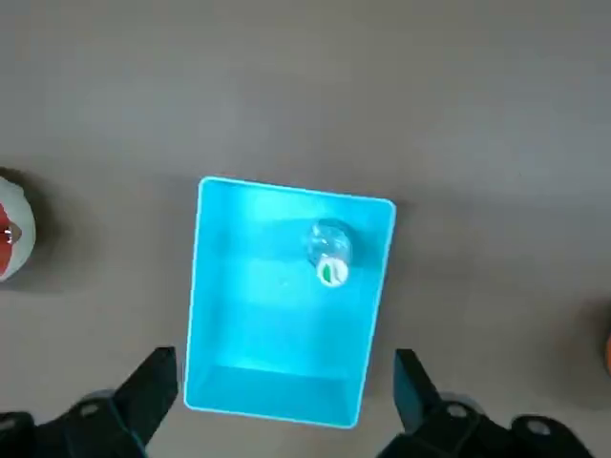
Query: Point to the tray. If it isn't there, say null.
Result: (215, 315)
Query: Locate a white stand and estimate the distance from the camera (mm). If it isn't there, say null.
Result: null
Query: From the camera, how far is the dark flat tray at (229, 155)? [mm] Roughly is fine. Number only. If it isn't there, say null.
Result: null
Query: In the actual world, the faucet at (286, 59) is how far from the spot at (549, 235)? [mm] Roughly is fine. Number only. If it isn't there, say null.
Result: null
